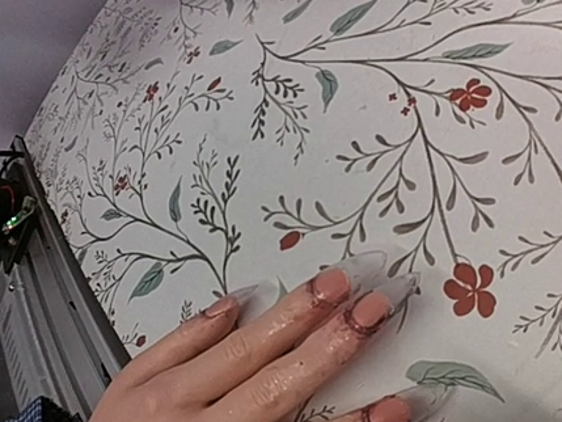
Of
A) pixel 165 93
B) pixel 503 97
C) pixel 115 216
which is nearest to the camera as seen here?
pixel 503 97

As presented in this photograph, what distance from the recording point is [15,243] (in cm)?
39.7

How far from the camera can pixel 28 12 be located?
1.838 ft

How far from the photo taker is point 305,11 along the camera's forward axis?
239mm

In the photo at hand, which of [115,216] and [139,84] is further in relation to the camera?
[139,84]

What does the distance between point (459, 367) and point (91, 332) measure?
0.22 m

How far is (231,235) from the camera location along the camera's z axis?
206mm

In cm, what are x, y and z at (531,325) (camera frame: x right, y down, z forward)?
(7.2, 3.3, 11.2)

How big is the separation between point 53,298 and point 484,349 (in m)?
0.31

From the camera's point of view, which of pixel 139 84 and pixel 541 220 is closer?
pixel 541 220

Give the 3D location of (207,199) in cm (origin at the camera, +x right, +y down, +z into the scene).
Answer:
(-3.8, -0.6, 22.8)

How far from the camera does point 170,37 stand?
1.138 feet

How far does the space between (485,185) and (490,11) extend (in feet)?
0.27

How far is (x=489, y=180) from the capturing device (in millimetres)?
137

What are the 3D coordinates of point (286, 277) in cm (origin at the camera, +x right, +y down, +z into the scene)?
(0.2, 2.6, 17.6)

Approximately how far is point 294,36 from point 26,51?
1.799ft

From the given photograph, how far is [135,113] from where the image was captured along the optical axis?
32.9 centimetres

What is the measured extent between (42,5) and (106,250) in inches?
20.18

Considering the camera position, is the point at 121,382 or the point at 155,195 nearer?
the point at 121,382

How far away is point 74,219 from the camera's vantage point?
13.20 inches

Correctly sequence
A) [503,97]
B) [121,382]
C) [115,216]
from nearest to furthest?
[503,97] < [121,382] < [115,216]

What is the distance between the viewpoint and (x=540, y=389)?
4.05 inches

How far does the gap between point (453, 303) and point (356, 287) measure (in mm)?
31
